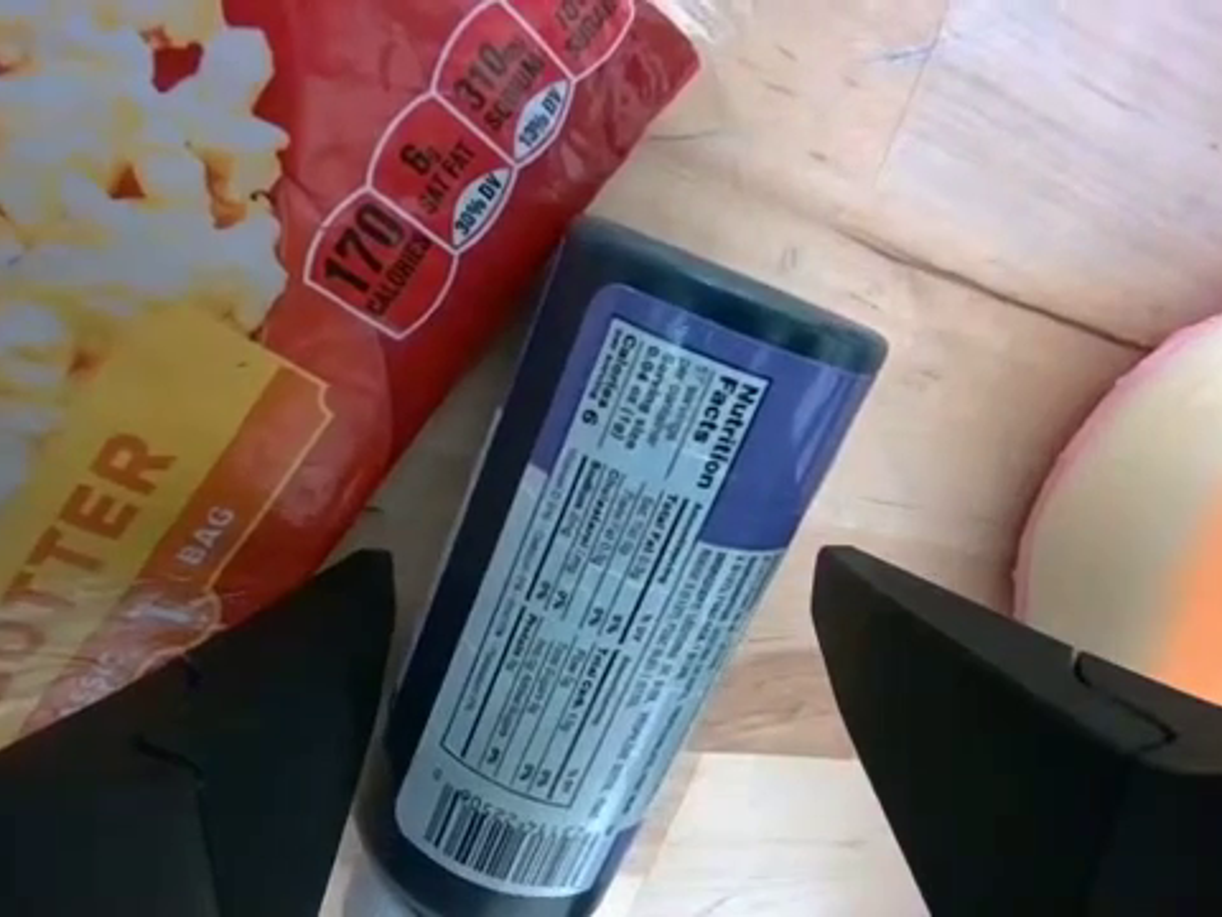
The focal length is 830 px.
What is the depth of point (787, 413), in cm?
7.6
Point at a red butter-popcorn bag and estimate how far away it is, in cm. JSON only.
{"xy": [113, 306], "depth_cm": 7.7}
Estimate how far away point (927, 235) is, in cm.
10.6
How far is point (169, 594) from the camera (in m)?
0.092
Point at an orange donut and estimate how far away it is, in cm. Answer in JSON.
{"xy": [1220, 533], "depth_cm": 10.9}
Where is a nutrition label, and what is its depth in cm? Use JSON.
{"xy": [609, 584], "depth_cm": 8.0}
